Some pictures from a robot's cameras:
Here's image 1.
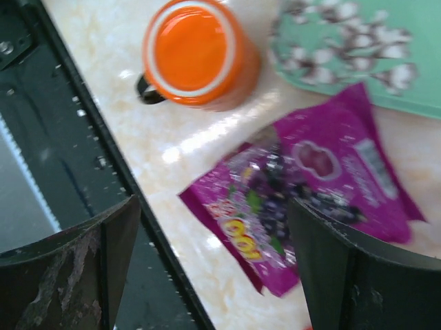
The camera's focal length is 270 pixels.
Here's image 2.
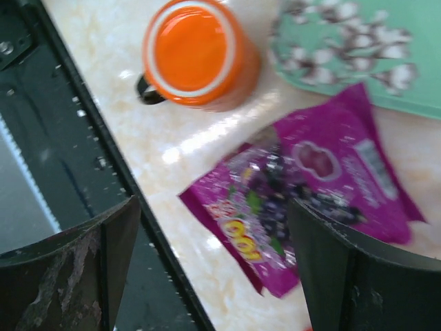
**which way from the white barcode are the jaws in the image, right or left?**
left

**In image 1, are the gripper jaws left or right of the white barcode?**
left

